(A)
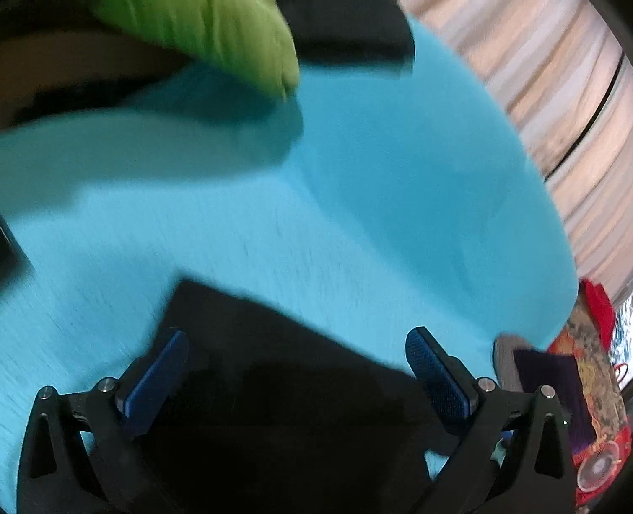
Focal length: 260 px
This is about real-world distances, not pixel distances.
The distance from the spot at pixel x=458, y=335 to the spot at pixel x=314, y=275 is 47.4 centimetres.
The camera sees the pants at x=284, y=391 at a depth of 16.6 centimetres.
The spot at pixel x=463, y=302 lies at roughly 60.5 centimetres from the camera.
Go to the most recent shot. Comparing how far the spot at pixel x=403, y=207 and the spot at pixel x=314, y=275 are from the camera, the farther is the spot at pixel x=403, y=207.
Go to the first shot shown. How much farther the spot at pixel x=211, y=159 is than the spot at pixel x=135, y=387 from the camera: 27.3 centimetres.
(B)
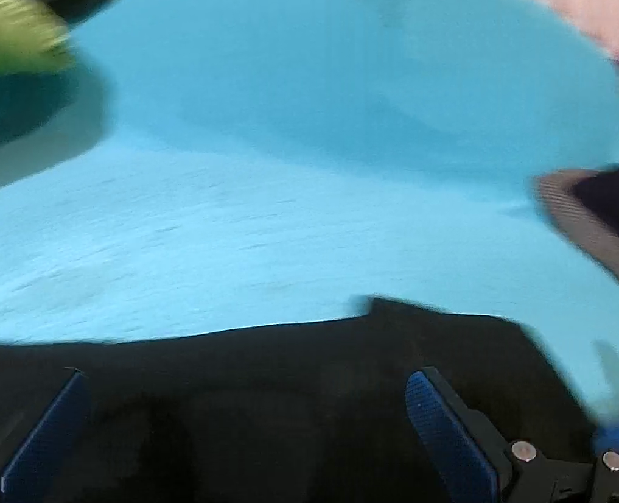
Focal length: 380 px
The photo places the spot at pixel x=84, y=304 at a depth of 21.0 centimetres.
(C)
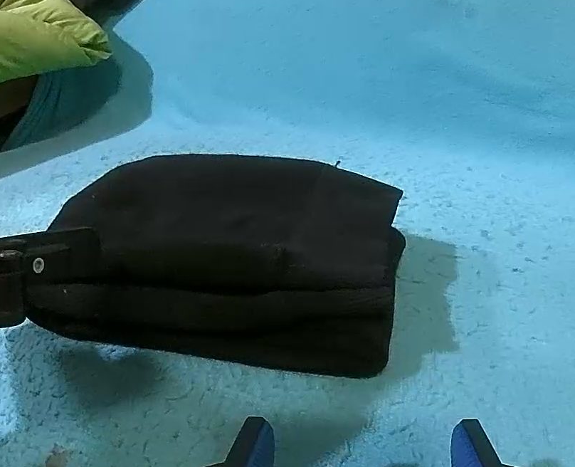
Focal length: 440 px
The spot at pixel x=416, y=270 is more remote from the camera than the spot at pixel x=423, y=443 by 12.3 centimetres.
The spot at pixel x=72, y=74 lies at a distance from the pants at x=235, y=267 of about 70.9 centimetres.
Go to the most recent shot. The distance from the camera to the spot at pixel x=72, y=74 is 70.3 centimetres.
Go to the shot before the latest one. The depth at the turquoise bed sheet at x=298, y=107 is 55.5 centimetres.
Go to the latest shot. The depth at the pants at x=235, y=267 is 19.6 centimetres.
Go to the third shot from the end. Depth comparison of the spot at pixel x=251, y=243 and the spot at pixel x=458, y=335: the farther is the spot at pixel x=458, y=335.
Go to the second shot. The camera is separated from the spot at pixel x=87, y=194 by 34.5 centimetres.
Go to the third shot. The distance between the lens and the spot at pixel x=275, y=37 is 59.7 centimetres.
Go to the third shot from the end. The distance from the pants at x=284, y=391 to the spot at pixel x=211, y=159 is 31.7 centimetres.
